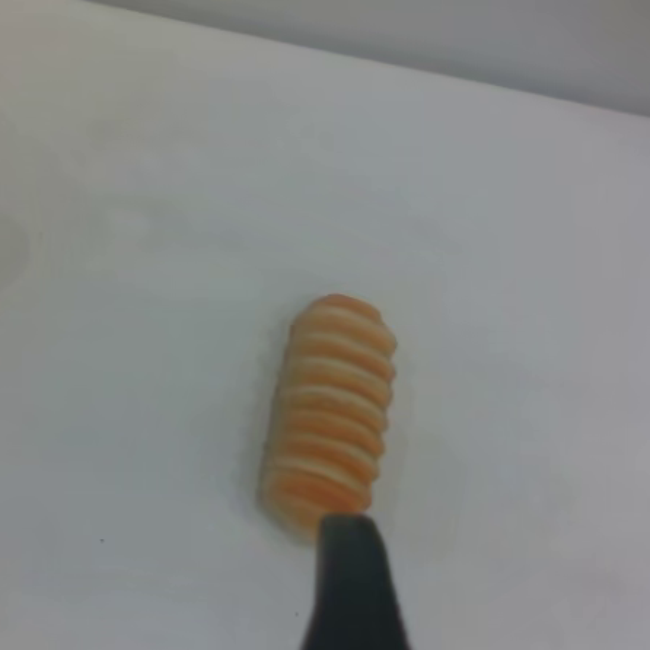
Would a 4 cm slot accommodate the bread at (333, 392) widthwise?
no

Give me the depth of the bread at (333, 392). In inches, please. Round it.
The depth of the bread at (333, 392) is 18 in.

